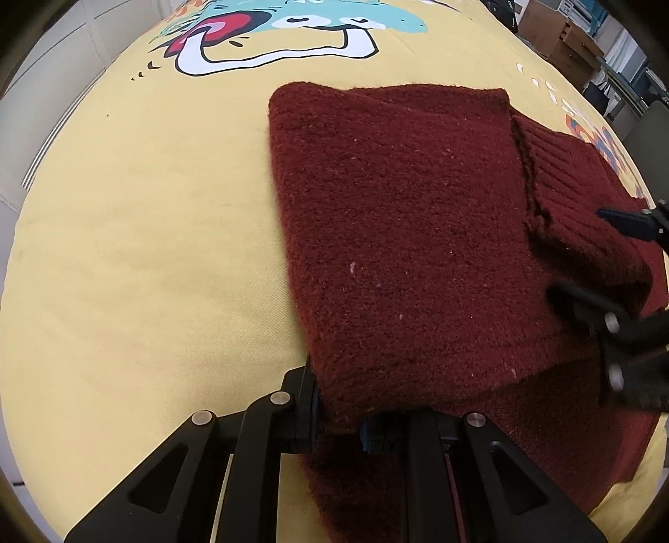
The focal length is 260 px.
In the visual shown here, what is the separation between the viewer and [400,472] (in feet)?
0.266

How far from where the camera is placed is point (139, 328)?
0.110 metres

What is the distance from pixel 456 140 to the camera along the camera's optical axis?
4.52 inches

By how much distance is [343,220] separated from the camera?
9.8 centimetres

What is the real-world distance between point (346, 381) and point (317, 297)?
0.031m

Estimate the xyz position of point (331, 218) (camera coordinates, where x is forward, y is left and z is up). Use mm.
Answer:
(98, 2, 24)

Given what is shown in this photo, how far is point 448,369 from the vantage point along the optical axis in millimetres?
77

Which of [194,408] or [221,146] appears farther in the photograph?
[221,146]

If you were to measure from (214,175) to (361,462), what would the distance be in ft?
0.561

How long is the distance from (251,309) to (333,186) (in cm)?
6.7

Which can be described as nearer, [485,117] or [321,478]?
[321,478]

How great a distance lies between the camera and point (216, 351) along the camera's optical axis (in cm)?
11.1

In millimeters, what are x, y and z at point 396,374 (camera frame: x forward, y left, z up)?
(76, -19, -29)

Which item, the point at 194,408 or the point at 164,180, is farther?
the point at 164,180

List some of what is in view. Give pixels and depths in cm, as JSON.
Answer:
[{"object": "yellow dinosaur-print bedspread", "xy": [145, 250], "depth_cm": 12.2}]

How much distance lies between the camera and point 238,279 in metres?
0.120

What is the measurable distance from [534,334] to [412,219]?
0.074 m

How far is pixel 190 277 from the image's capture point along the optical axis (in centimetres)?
11.9
